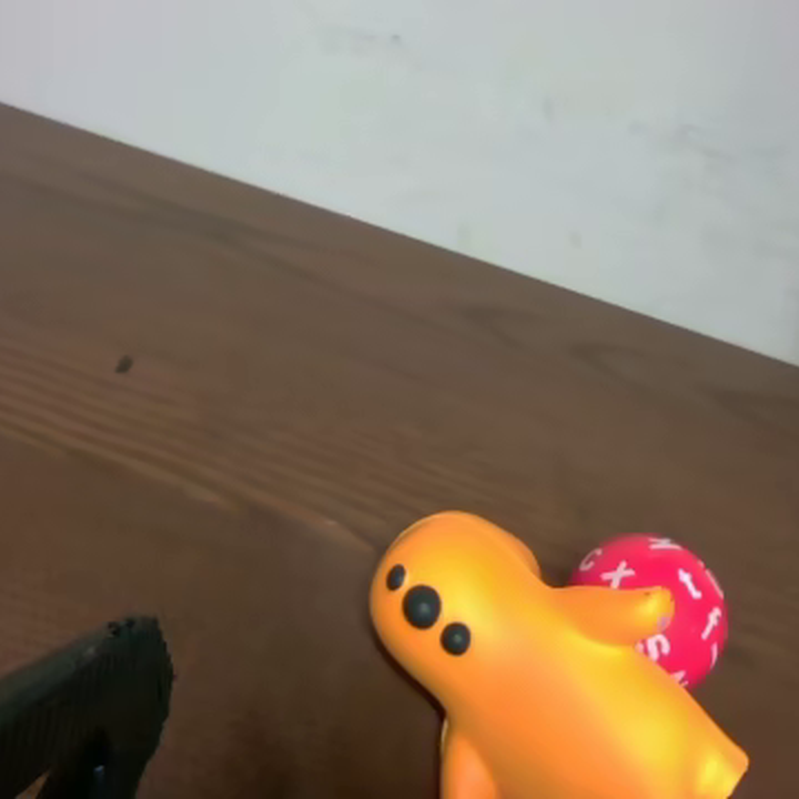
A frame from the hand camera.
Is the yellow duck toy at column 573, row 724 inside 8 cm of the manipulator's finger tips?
No
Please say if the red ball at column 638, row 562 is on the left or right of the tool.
Right for the red ball at column 638, row 562.
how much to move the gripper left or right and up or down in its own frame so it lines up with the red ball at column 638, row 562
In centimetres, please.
Move the gripper 5.4 cm right and 10.4 cm down.
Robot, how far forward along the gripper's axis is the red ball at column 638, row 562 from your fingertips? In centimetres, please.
15.0 cm forward.
